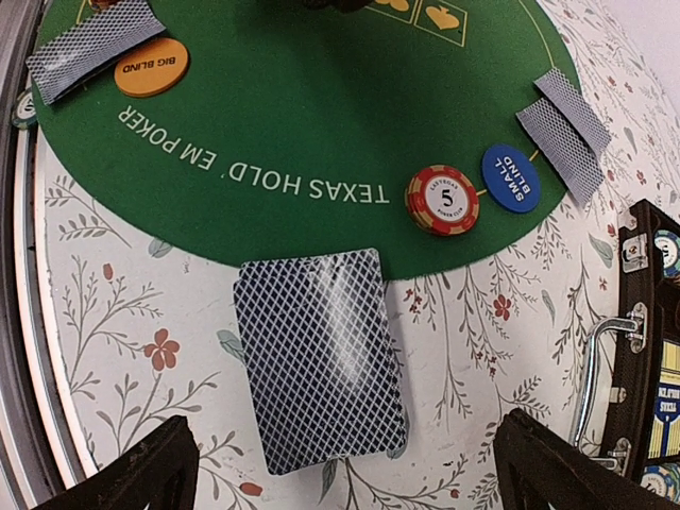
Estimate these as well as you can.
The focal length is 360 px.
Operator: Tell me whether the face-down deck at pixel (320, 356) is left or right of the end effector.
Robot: left
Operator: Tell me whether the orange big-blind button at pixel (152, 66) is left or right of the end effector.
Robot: left
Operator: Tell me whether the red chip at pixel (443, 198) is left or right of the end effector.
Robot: right
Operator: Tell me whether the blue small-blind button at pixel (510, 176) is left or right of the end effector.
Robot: right
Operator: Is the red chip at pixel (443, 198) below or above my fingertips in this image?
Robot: above
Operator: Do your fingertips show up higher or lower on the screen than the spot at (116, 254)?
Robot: lower
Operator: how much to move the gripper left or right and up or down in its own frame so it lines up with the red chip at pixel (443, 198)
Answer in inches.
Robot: 2.1 in right; 1.4 in up
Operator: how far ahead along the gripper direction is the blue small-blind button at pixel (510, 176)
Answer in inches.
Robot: 5.9 in
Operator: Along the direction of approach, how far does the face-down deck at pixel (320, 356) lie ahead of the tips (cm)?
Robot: 5.7 cm
